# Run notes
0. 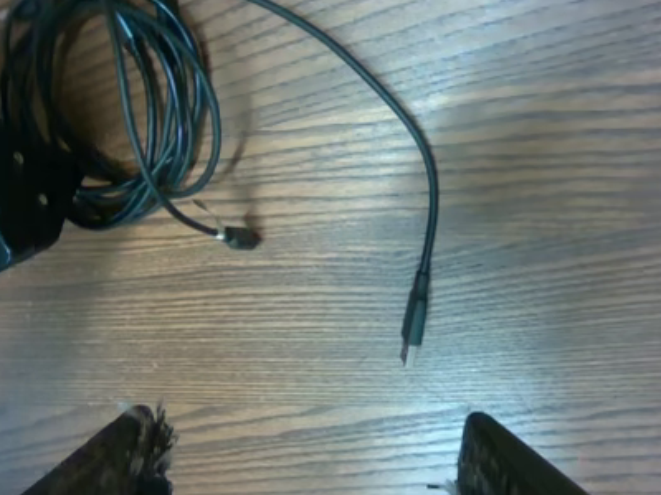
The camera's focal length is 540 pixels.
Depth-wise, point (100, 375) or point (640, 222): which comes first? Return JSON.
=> {"estimate": "point (640, 222)"}
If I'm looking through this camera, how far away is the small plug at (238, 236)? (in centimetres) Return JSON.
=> {"estimate_cm": 29.3}
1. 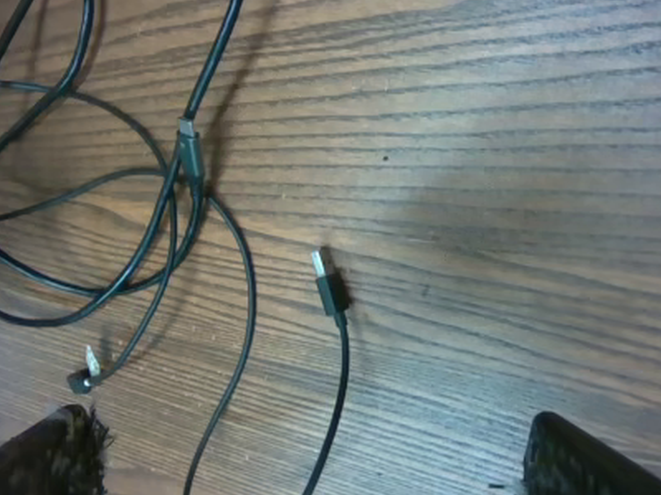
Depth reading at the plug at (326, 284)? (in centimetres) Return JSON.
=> {"estimate_cm": 24.9}
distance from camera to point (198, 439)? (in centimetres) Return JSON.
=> {"estimate_cm": 30.4}
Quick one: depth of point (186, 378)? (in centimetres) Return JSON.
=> {"estimate_cm": 29.9}
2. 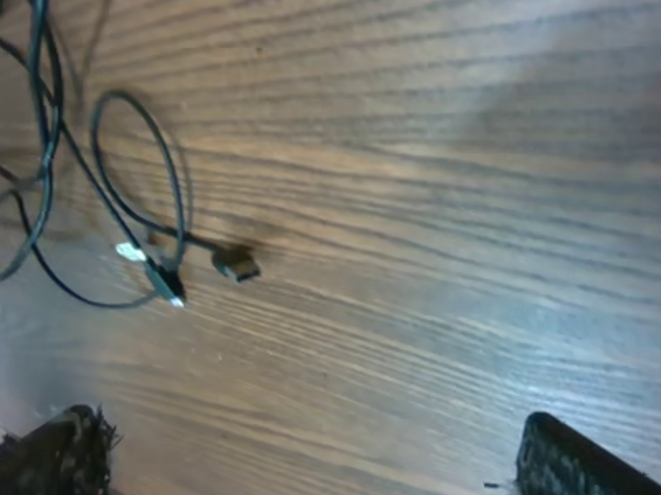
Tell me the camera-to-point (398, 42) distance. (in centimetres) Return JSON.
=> {"estimate_cm": 17.8}
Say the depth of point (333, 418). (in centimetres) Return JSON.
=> {"estimate_cm": 28.1}
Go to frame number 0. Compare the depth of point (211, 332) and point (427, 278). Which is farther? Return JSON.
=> {"estimate": "point (211, 332)"}
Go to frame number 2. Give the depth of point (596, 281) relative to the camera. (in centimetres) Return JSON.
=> {"estimate_cm": 17.8}
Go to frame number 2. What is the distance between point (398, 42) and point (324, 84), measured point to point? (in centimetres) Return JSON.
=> {"estimate_cm": 3.4}
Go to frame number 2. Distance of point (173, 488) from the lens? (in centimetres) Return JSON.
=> {"estimate_cm": 42.7}
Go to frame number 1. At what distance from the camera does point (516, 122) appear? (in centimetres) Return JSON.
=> {"estimate_cm": 21.6}
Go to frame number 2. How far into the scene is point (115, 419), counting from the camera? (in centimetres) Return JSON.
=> {"estimate_cm": 42.8}
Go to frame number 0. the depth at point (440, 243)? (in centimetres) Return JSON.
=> {"estimate_cm": 26.8}
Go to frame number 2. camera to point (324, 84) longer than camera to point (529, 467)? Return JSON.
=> {"estimate": true}
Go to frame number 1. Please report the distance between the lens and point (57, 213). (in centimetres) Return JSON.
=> {"estimate_cm": 30.9}
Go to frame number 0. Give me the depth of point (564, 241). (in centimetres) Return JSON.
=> {"estimate_cm": 25.2}
